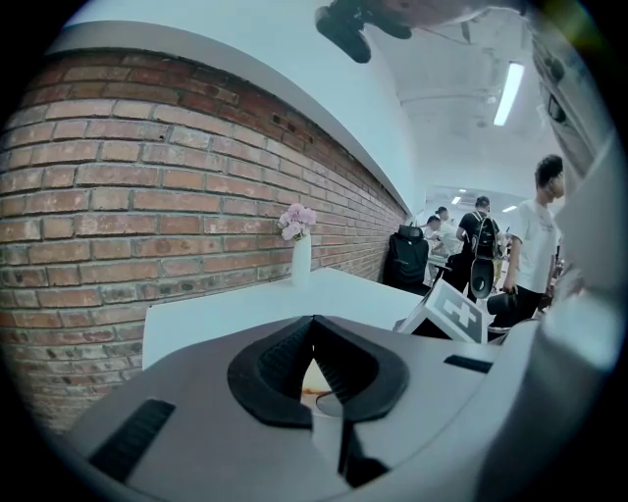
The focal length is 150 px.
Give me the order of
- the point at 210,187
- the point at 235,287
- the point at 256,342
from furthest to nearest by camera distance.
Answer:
the point at 235,287 > the point at 210,187 > the point at 256,342

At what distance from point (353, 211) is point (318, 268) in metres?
0.475

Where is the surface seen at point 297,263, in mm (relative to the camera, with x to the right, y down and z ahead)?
(-57, 56, 535)

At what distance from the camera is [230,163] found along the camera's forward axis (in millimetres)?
366

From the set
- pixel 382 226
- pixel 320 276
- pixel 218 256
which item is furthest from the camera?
pixel 382 226

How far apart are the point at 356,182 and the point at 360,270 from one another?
72.1 centimetres

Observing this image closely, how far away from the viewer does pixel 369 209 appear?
117.0 cm

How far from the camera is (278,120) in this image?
1.429ft

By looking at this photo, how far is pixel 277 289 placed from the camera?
0.504 meters

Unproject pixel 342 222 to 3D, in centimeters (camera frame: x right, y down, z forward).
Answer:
(18.0, -15.8, 88.3)

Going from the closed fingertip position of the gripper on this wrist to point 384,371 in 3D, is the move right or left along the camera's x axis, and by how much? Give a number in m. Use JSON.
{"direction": "right", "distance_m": 0.021}

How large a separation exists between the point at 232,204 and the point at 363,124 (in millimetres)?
769

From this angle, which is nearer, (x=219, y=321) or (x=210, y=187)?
(x=219, y=321)

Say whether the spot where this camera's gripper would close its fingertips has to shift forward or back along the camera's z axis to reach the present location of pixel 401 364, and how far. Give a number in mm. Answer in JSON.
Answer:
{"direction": "back", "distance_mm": 61}

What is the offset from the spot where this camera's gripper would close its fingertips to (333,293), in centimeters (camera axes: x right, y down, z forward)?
(6.4, 11.4, 41.2)

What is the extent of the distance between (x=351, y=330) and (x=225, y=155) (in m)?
0.500

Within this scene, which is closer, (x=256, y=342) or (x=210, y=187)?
(x=256, y=342)

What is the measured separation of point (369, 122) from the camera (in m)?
0.677

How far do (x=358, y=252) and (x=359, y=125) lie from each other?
857mm

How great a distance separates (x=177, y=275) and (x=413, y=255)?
6.592 feet

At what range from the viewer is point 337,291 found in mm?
539

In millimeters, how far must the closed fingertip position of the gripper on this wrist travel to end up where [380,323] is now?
346

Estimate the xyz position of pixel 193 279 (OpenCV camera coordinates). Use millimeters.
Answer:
(-339, 91, 349)

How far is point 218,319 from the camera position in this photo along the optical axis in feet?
0.993

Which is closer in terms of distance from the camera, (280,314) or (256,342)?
(256,342)

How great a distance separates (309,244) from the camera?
538mm

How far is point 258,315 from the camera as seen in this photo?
1.150 ft
